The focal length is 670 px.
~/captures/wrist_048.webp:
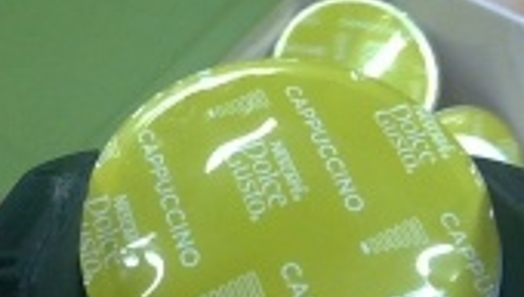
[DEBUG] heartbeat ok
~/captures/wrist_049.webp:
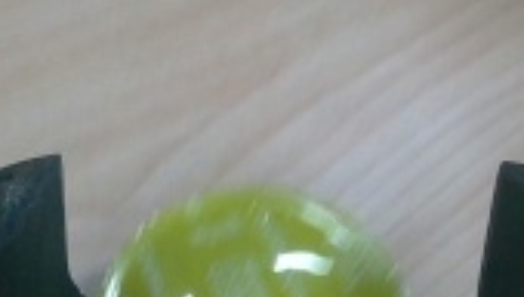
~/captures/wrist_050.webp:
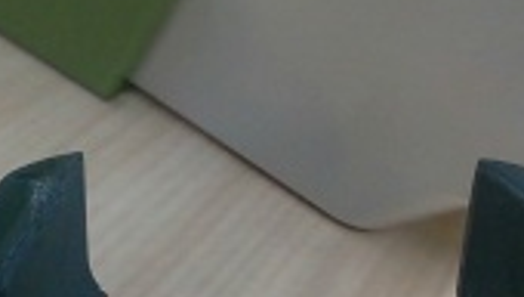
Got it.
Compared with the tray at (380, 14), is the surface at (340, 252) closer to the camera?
no
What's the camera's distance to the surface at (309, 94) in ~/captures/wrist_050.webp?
7.0 inches
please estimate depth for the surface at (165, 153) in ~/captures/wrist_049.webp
6.7 inches
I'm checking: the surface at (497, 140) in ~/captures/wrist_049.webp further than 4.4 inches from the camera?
yes
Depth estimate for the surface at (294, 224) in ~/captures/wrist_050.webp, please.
8.0 inches
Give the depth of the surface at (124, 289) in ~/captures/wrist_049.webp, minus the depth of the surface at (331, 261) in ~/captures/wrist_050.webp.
-3.6 inches
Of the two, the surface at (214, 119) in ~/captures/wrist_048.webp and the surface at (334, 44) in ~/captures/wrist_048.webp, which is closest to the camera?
the surface at (214, 119) in ~/captures/wrist_048.webp
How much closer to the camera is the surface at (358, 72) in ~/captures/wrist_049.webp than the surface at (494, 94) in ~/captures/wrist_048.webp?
1.1 inches
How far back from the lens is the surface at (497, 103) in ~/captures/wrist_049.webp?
7.3 inches
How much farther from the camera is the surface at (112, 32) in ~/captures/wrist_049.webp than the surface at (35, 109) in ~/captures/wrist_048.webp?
1.1 inches
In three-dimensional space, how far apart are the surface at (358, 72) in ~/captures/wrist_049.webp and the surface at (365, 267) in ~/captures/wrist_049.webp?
3.3 inches
